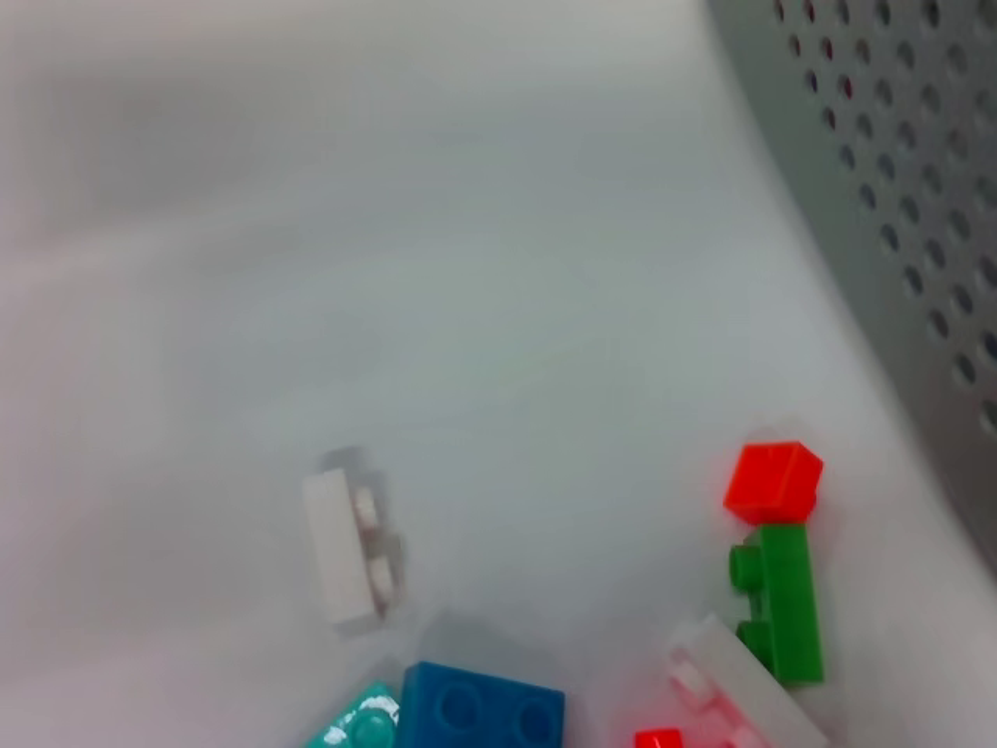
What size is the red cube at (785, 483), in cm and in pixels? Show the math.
Real size ≈ 1.8 cm
Endpoints: (729, 483), (818, 483)
Apparent size = 818 − 729 = 89 px
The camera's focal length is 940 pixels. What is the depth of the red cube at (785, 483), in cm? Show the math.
Distance = focal length × real size ÷ apparent size = 940 × 1.8 ÷ 89 = 19.0 cm
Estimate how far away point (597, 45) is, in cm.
26.1
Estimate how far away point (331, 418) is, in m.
0.22
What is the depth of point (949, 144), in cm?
16.7
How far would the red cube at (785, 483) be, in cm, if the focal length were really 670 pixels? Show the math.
Distance = focal length × real size ÷ apparent size = 670 × 1.8 ÷ 89 = 13.6 cm
